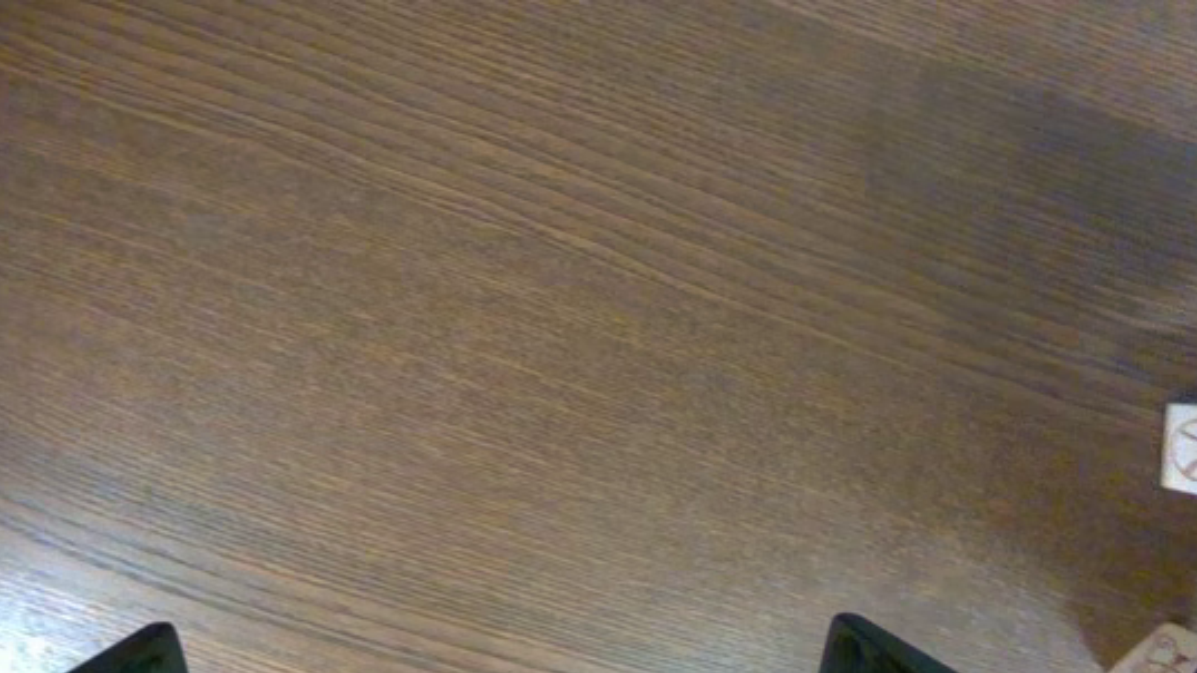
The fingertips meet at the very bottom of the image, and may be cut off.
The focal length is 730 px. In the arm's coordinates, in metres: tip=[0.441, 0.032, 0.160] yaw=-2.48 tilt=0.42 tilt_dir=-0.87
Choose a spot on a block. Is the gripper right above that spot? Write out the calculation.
Block: at (1184, 471)
Going straight down, the gripper lands at: (514, 479)
Error right in the image ~ 0.234 m
Error up in the image ~ 0.008 m
Image right, in the arm's axes = (cos(yaw), sin(yaw)) = (cos(-2.48), sin(-2.48)) = (-0.789, -0.614)
Image up, in the arm's axes = (-sin(yaw), cos(yaw)) = (0.614, -0.789)
Move = error right * image right + error up * image up = 0.234 * (-0.789, -0.614) + 0.008 * (0.614, -0.789) = (-0.180, -0.150) m
Goal = tip + move = (0.441, 0.032) + (-0.180, -0.150) = (0.261, -0.118) m
Length of the move = sqrt((-0.180)**2 + (-0.150)**2) = 0.234 m
Lined up (within 0.02 m)? 0.234 >= 0.02, so no
